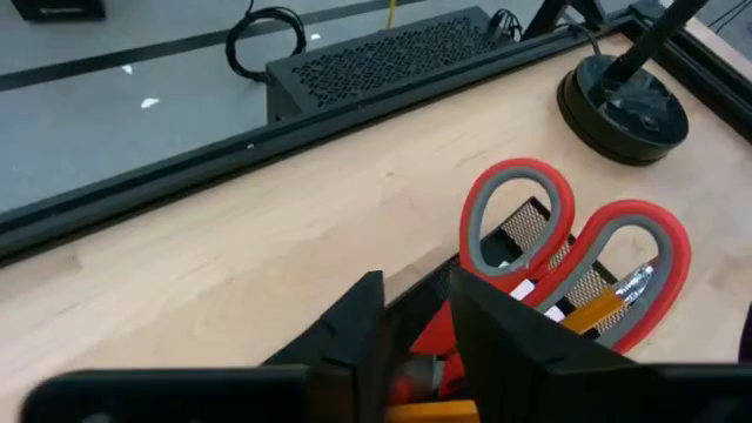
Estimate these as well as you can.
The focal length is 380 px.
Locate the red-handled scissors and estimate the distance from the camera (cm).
x=584, y=250, 12.7cm
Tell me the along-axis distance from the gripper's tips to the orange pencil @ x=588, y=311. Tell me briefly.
Roughly 1.5cm ahead of the tips.
